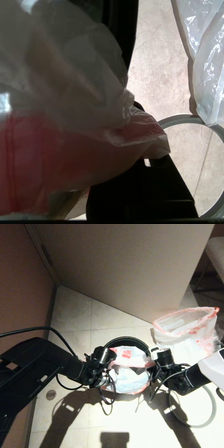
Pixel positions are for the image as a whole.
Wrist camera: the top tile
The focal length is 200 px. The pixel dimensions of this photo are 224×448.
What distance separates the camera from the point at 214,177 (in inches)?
16.63

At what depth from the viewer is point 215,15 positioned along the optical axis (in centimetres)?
31.5

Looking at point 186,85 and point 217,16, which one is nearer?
point 217,16

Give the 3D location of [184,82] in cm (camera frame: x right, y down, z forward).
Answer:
(13.4, -5.4, 37.5)

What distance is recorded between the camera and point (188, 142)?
1.307ft

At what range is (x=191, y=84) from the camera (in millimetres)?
378

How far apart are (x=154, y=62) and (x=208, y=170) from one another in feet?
0.827

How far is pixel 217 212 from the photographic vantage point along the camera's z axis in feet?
1.386

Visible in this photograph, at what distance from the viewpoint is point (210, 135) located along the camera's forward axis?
0.404 m

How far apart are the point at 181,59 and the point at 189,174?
0.755ft

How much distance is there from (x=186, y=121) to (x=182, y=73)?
0.093 m

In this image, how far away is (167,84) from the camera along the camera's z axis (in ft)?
1.211

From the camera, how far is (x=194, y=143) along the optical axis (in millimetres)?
401

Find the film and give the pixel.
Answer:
(136, 133)

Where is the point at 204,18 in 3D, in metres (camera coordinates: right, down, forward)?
(0.147, -0.150, 0.322)

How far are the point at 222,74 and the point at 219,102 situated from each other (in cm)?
4.6
